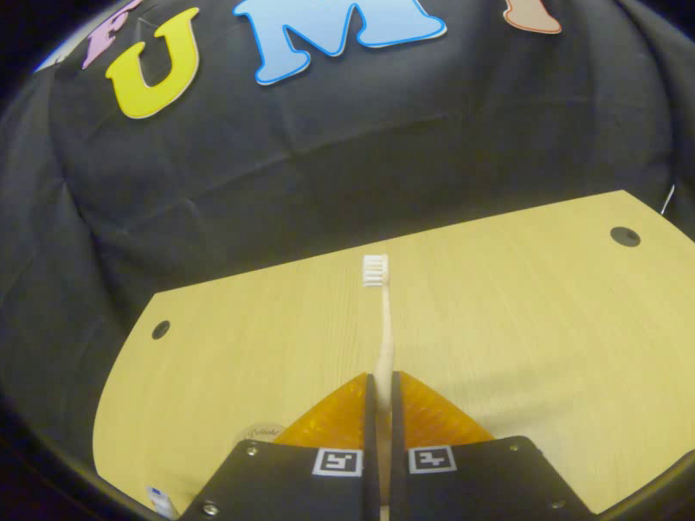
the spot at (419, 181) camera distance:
50.1 cm
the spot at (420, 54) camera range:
34.1 cm
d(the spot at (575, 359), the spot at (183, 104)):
81.5 cm
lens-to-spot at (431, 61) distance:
34.7 cm
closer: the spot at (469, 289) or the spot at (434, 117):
The spot at (469, 289)
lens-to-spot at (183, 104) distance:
43.6 cm
